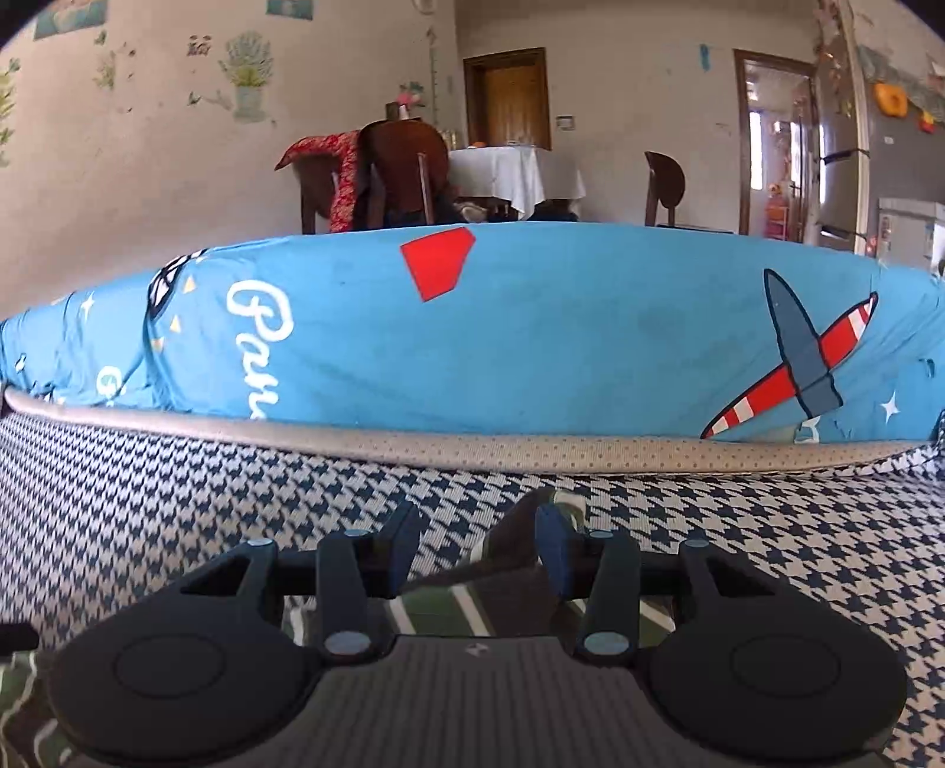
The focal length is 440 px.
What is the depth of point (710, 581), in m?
0.066
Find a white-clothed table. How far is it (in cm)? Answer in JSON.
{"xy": [514, 169], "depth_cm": 156.6}
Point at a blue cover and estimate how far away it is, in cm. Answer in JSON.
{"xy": [561, 331], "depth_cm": 31.5}
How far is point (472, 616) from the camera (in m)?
0.167
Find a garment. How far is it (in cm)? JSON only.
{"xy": [473, 603], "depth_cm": 17.1}
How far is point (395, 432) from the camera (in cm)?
34.8
